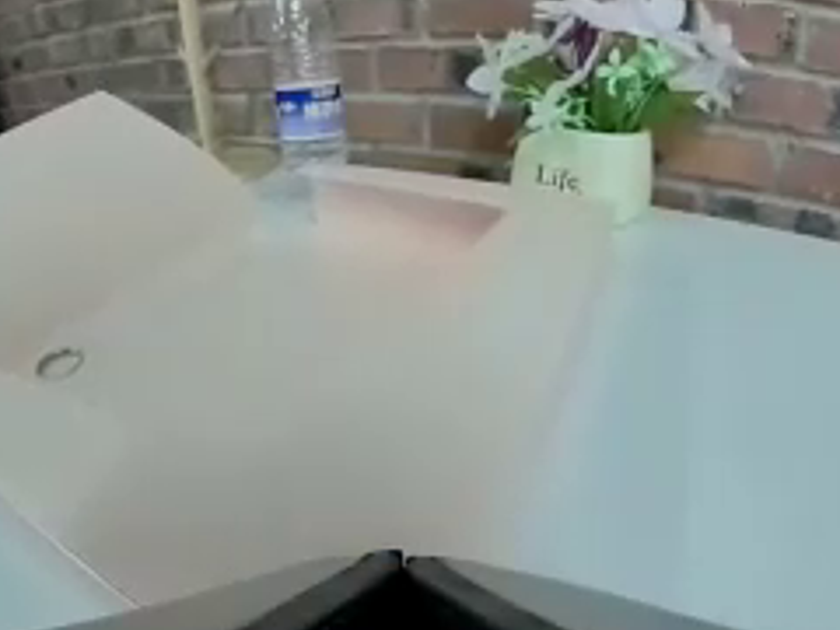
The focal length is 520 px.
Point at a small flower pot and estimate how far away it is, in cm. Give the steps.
Pixel: (607, 169)
Endpoints: (512, 174), (648, 181)
Apparent span = √((648 - 512)² + (181 - 174)²) = 136 px
True span ≈ 11.7 cm
Depth = focal length · true span / apparent span = 520 · 11.7 / 136 = 44.7 cm
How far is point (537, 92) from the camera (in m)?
0.403
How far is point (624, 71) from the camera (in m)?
0.345
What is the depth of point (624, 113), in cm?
39.1
